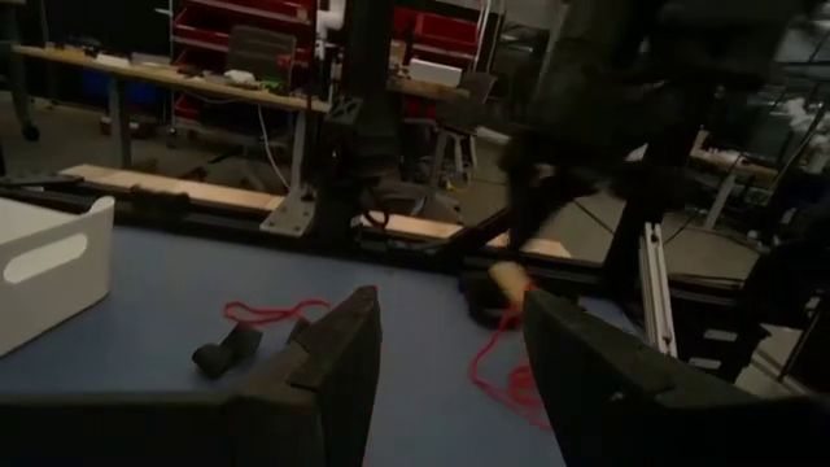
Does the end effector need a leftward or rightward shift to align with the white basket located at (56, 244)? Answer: left
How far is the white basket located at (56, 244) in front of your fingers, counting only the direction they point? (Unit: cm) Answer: 17.4
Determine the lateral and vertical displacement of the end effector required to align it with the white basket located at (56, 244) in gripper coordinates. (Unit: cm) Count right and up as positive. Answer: [-26.4, -4.9]
